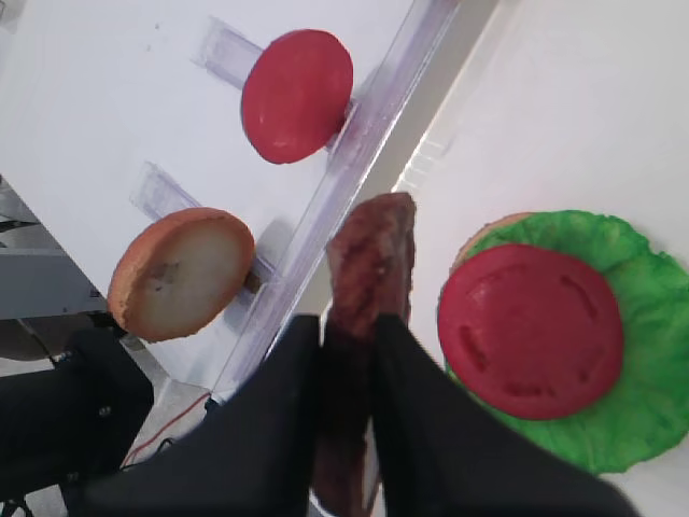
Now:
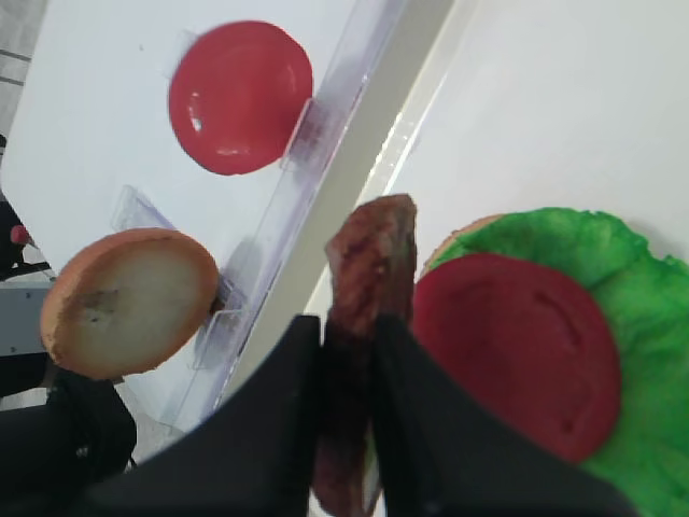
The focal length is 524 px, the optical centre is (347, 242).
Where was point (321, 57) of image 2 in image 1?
[359, 61]
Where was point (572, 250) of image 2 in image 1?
[588, 243]
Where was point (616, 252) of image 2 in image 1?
[623, 247]
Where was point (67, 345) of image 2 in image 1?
[134, 310]
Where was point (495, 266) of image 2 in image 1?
[527, 254]
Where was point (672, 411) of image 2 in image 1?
[660, 365]
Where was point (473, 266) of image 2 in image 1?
[508, 253]
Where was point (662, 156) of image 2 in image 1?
[657, 172]
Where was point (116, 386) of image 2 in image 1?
[134, 352]
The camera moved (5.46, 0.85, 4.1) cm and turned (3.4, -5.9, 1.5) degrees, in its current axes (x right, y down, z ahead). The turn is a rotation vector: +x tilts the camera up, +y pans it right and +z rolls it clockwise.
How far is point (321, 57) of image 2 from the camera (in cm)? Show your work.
Same point in image 1: (359, 61)
Lens distortion: small
With the camera's turn undone = (359, 61) rotated by (-3.4, 5.9, -1.5) degrees = (408, 93)
Shift in x = 408 - 321 = 87 px
Pixels from centre = 408 - 347 = 61 px
Depth = (focal length * move right - pixels from centre * move ahead) / shift = (524 * 5.46 - 61 * 4.1) / 87 = (2861.04 - 250.1) / 87 = 2610.94 / 87 = 30.0 cm
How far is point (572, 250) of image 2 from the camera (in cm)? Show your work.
Same point in image 1: (588, 243)
Lens distortion: small
With the camera's turn undone = (588, 243) rotated by (-3.4, 5.9, -1.5) degrees = (658, 268)
Shift in x = 658 - 572 = 86 px
Pixels from centre = 658 - 347 = 311 px
Depth = (focal length * move right - pixels from centre * move ahead) / shift = (524 * 5.46 - 311 * 4.1) / 86 = (2861.04 - 1275.1) / 86 = 1585.94 / 86 = 18.4 cm
